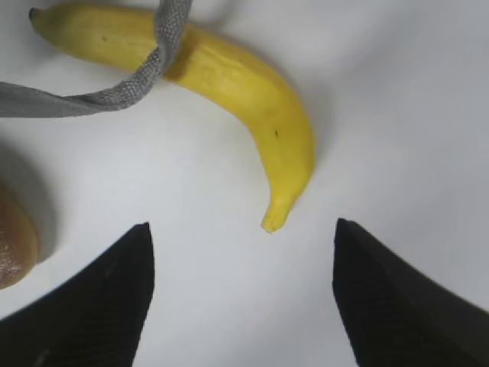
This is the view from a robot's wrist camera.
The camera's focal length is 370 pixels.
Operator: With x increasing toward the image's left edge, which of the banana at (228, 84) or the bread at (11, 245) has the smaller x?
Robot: the banana
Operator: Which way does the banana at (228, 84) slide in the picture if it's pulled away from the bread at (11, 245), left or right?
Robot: right
